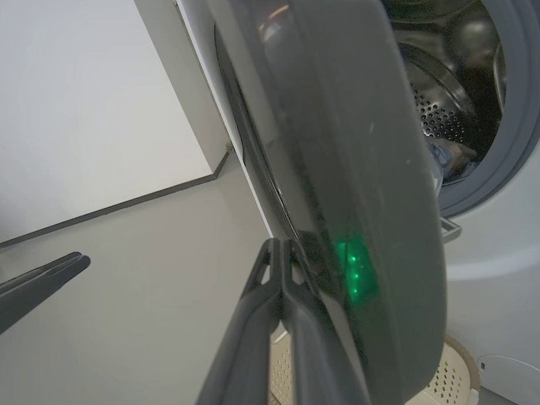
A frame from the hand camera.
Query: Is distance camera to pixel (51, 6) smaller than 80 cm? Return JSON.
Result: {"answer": false}
